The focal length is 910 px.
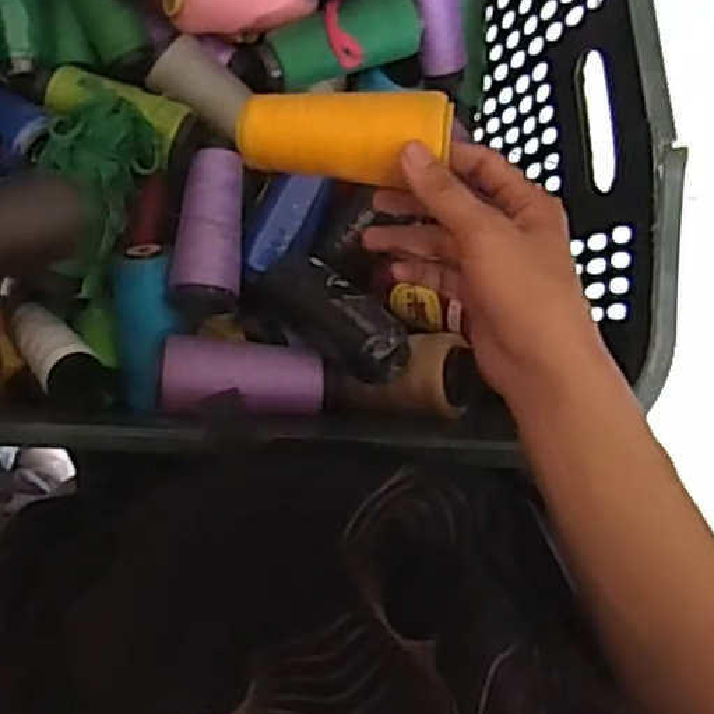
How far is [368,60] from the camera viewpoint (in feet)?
2.077

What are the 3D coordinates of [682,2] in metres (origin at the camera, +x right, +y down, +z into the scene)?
(0.483, -0.536, 1.406)

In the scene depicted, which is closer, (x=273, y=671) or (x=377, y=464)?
(x=273, y=671)

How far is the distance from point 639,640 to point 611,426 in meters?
0.090

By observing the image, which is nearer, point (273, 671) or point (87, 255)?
point (273, 671)

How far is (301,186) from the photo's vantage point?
2.101 feet

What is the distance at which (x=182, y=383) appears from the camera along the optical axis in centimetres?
58.1

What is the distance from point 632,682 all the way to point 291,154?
0.284m

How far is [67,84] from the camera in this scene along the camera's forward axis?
0.592 metres

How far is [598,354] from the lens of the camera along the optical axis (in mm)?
414

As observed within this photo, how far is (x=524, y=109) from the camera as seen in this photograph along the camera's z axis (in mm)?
695

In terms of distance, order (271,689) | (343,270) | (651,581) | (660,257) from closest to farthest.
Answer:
(271,689), (651,581), (660,257), (343,270)

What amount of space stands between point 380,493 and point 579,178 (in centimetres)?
29.6

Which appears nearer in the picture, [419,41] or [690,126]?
[419,41]

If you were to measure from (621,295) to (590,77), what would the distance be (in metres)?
0.144

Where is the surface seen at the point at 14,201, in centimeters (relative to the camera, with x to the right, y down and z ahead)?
(-18.2, -8.2, 46.2)

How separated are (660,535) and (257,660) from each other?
7.44 inches

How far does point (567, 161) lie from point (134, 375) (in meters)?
0.331

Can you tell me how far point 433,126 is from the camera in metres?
0.450

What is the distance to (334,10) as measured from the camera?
0.617 meters

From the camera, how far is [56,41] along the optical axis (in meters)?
0.624

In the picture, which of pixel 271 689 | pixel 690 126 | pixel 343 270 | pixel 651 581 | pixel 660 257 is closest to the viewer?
pixel 271 689

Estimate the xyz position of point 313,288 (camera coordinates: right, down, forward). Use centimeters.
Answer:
(-3.0, -4.6, 60.5)
